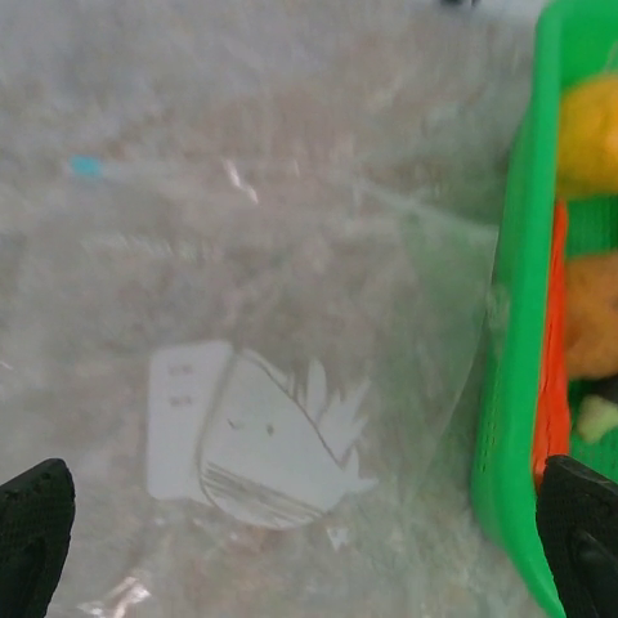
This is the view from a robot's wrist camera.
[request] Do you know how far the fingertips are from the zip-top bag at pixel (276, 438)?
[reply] Approx. 17.5 cm
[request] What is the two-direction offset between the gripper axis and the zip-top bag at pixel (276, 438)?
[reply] 1.4 cm to the left, 10.9 cm down
